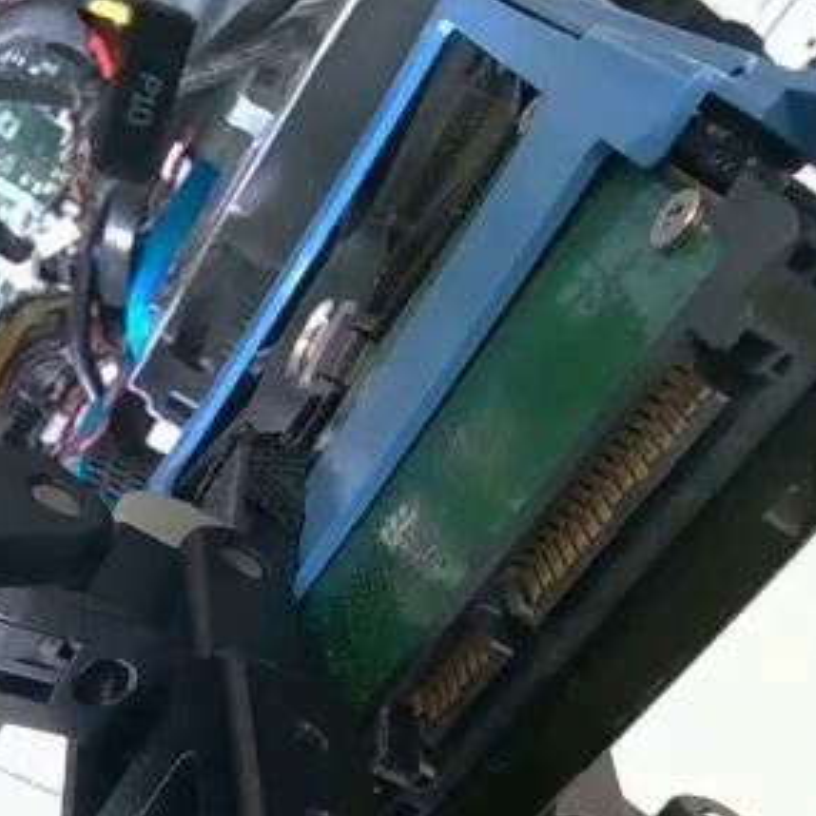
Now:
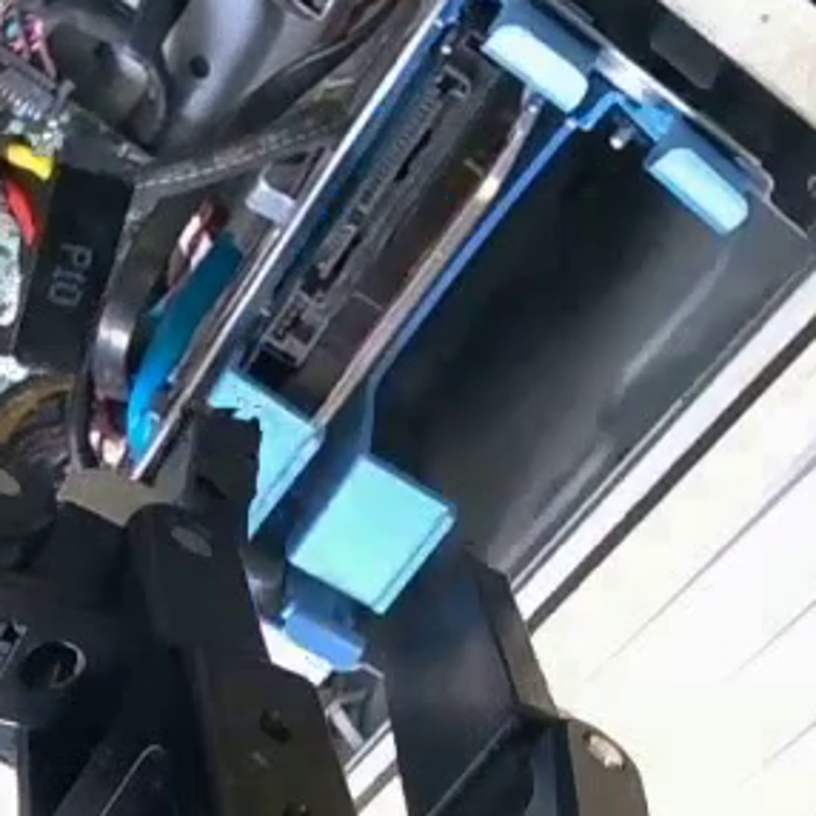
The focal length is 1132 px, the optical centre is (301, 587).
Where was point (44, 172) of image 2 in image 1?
[122, 19]
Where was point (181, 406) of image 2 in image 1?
[186, 285]
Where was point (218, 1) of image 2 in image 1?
out of view
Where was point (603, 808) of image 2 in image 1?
on the gripper
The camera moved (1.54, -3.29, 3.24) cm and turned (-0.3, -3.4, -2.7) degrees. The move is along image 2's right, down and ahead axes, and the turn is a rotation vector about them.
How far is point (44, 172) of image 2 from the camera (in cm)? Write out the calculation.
Same point in image 1: (122, 19)
Lens distortion: small
With the camera's turn undone = (122, 19) rotated by (0.3, 3.4, 2.7) degrees = (217, 9)
Parallax in x = 217 - 44 = 173 px
Pixels from centre = 217 - 301 = -84 px
Depth = (focal length * move right - pixels from centre * move ahead) / parallax = (1132 * 1.54 - (-84) * 3.24) / 173 = (1743.28 - (-272.16)) / 173 = 2015.44 / 173 = 11.6 cm
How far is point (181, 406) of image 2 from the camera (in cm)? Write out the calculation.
Same point in image 1: (186, 285)
Lens distortion: small
With the camera's turn undone = (186, 285) rotated by (0.3, 3.4, 2.7) degrees = (268, 276)
Parallax in y = 276 - 406 = -130 px
Pixels from centre = 276 - 587 = -311 px
Depth = (focal length * move down - pixels from centre * move ahead) / parallax = (1132 * (-3.29) - (-311) * 3.24) / (-130) = (-3724.28 - (-1007.64)) / (-130) = -2716.64 / (-130) = 20.9 cm
